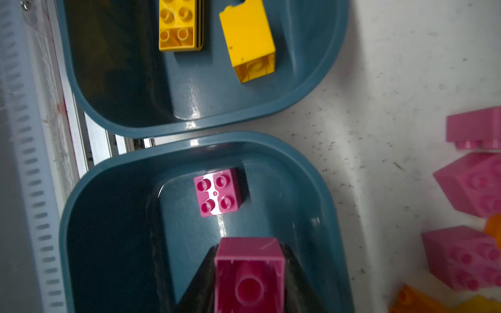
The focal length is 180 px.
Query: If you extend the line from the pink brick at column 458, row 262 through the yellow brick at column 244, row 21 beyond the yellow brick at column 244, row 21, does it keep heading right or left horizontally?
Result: left
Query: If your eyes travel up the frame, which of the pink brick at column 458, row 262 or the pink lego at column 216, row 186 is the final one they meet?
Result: the pink lego
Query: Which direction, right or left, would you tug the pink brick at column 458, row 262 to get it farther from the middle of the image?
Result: right
